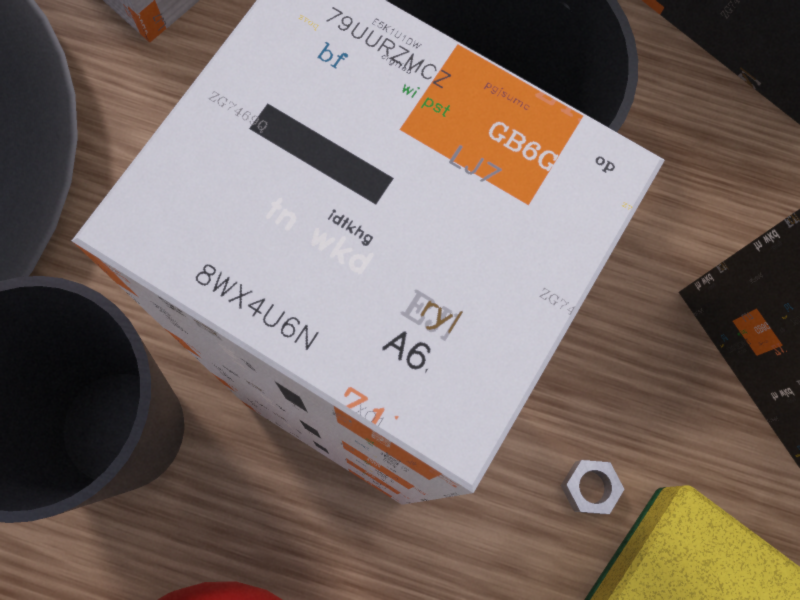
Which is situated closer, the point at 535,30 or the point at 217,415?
the point at 535,30

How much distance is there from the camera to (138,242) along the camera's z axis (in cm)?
12.6

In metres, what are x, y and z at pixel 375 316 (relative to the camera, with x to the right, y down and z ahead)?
(-0.004, 0.002, 0.125)

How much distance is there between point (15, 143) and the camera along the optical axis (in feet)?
1.103

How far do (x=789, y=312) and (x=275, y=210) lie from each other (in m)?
0.217

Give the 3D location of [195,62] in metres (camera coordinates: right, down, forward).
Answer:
(-0.090, -0.104, 0.362)

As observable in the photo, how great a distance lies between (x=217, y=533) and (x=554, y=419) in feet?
0.454

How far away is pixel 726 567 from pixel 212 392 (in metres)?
0.201

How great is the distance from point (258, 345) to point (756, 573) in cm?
24.1

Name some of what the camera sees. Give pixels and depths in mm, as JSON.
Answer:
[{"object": "box", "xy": [370, 235], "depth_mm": 128}]

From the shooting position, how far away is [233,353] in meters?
0.141

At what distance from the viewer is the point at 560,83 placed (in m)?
0.310

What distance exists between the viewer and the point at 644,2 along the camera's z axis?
37.9cm

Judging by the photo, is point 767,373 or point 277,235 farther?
point 767,373

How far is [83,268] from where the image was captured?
336 millimetres

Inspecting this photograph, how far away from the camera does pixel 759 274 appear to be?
286 millimetres

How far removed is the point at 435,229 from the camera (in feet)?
0.424

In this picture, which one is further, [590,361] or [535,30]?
[590,361]
